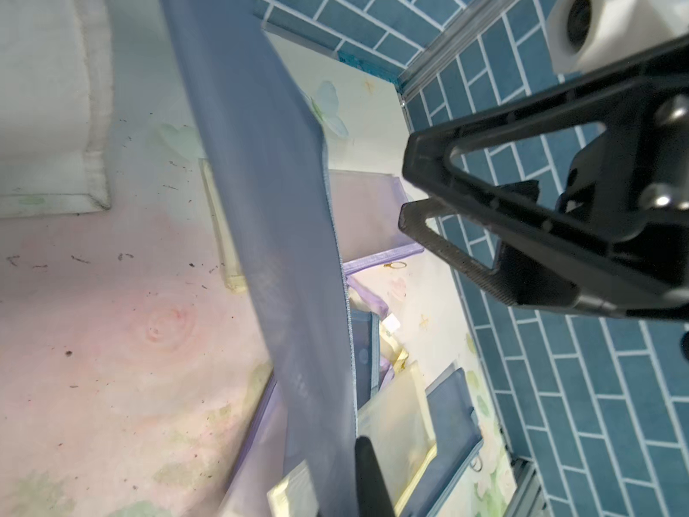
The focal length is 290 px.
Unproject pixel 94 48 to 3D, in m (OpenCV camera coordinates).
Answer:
(-0.116, -0.091, 0.144)

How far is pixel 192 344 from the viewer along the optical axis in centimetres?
23.1

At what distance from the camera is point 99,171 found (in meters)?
0.22

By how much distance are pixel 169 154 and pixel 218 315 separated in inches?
5.30

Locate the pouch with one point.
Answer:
[272, 223]

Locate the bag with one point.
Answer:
(17, 113)

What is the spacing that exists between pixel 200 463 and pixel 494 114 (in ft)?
0.89

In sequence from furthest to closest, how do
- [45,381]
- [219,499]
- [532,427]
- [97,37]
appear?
[532,427] > [219,499] > [45,381] > [97,37]

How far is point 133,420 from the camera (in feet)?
0.65

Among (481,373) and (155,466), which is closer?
(155,466)

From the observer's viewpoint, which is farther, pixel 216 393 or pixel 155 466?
pixel 216 393

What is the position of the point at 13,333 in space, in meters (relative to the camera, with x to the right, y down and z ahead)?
(-0.196, 0.041, 0.177)

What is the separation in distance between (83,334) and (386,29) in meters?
0.53

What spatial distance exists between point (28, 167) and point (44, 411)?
0.14 m

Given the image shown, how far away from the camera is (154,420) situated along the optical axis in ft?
0.67

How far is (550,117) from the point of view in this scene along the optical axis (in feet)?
0.27

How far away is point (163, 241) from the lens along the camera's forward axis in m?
0.24

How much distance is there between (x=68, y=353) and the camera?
0.19 metres

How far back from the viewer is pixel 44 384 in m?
0.18
